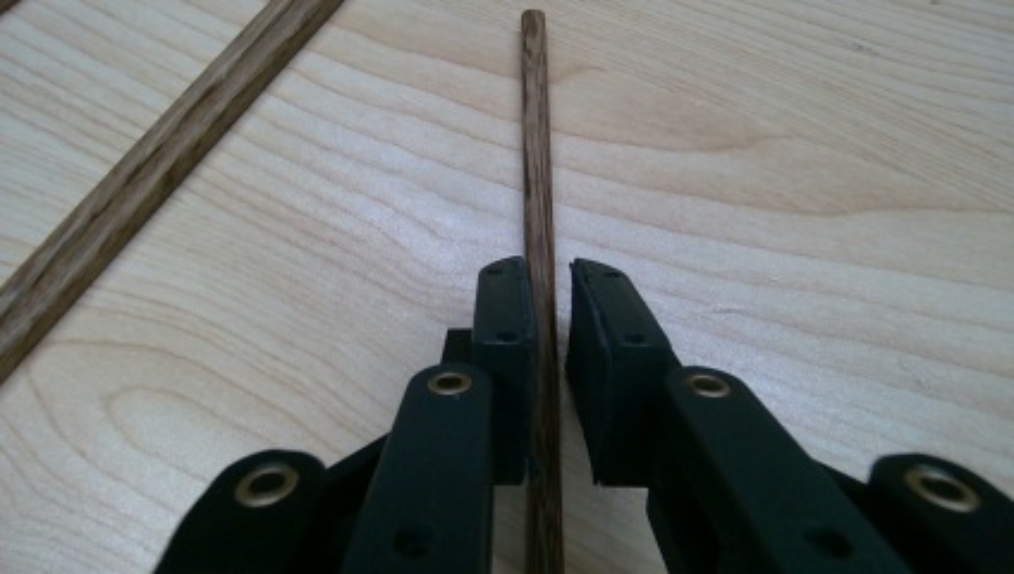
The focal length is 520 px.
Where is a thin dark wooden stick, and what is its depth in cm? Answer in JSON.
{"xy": [51, 281], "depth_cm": 11.2}
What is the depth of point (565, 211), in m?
0.126
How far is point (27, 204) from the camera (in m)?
0.124
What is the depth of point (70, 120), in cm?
13.5
